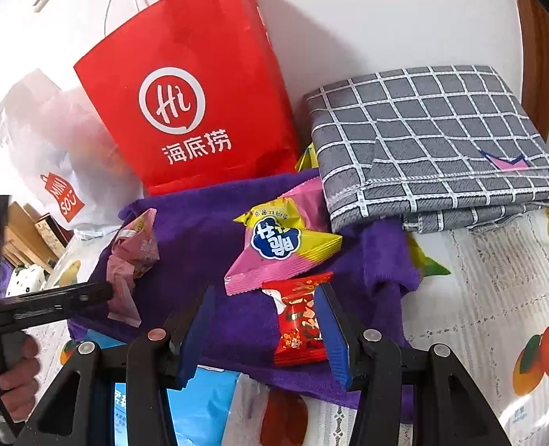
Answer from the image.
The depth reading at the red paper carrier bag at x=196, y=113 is 23.8 centimeters.
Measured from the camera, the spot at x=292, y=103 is 33.1 centimeters away.
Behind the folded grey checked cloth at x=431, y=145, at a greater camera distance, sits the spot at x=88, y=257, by 12.3 centimeters.
